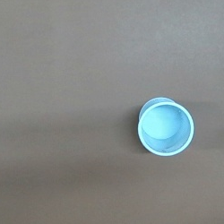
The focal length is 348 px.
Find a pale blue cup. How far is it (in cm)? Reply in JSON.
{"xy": [165, 125], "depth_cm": 64.8}
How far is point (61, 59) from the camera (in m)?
0.65
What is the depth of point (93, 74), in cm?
65.1
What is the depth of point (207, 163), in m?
0.66
